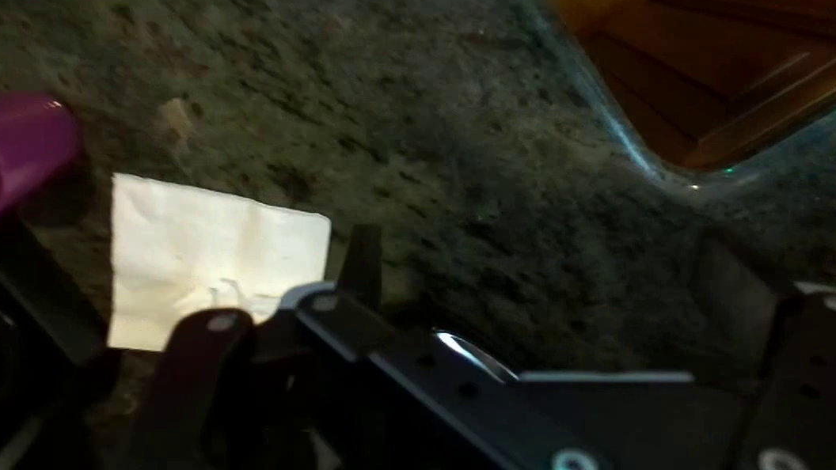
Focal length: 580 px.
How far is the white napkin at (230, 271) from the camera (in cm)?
43.4
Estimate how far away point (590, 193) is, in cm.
39.8
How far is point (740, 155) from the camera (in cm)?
40.7
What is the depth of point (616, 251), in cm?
41.3
